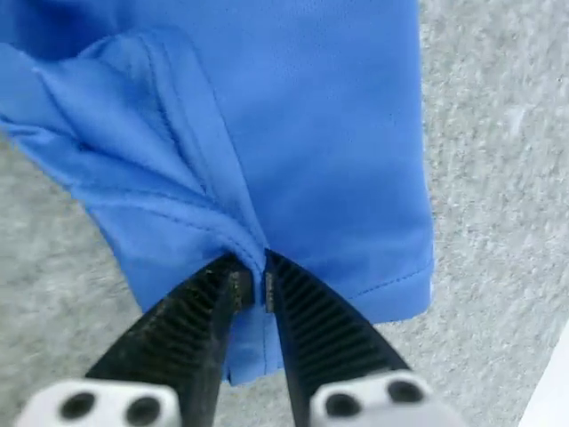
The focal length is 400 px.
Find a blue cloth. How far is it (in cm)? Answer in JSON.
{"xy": [212, 128], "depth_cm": 13.3}
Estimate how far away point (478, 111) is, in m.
0.181
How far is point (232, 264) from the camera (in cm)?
12.6
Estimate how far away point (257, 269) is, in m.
0.133
